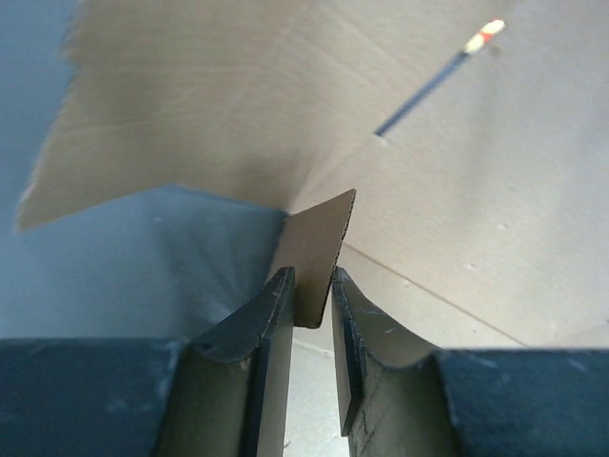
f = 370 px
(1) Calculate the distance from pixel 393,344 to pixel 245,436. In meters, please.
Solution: about 0.033 m
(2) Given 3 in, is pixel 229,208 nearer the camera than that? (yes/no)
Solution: no
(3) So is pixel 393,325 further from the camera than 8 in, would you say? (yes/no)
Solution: no
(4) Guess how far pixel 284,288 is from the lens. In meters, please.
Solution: about 0.119 m
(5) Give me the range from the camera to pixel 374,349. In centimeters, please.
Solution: about 7.1 cm
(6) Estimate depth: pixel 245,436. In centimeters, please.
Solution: about 6.2 cm
